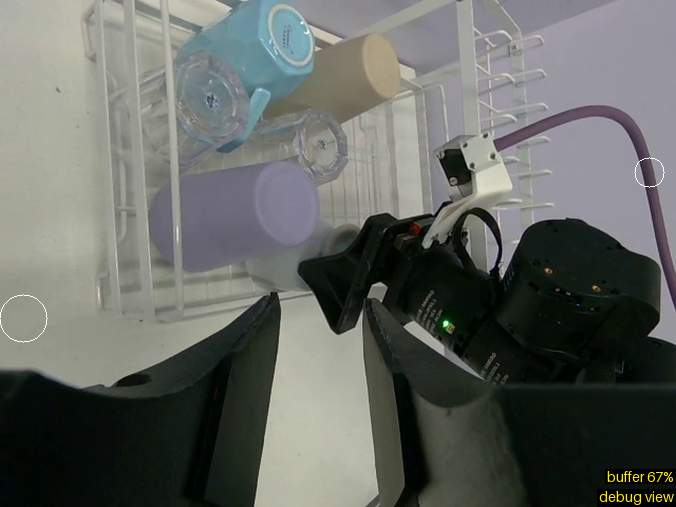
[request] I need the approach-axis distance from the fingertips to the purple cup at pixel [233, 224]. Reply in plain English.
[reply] 11.5 centimeters forward.
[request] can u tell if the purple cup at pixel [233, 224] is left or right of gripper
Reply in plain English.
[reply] For the purple cup at pixel [233, 224], it's left.
